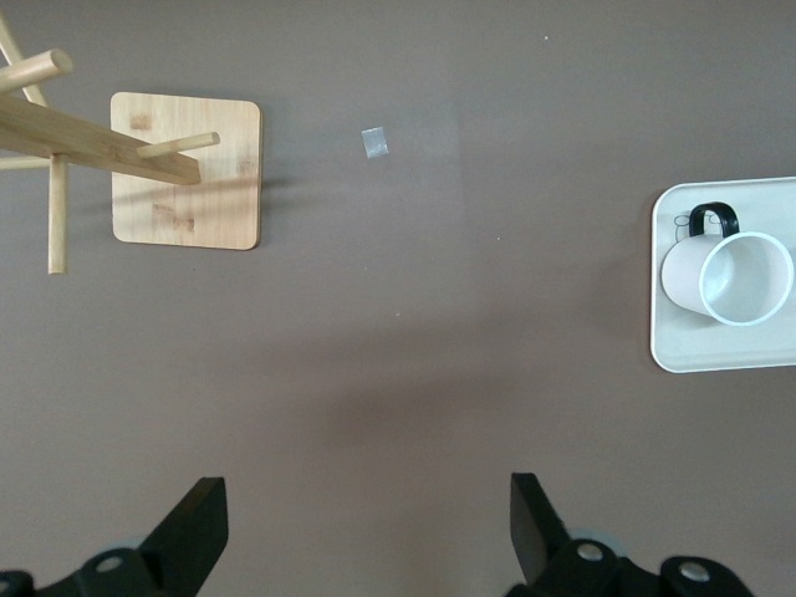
> Let me know the depth of the wooden peg at pixel (59, 173). In centimetres, please. Round it.
32
> which direction should the robot hand go, and how much, to face the wooden peg at pixel (59, 173) straight on
In centimetres, please. Round it.
left by 22, up by 13
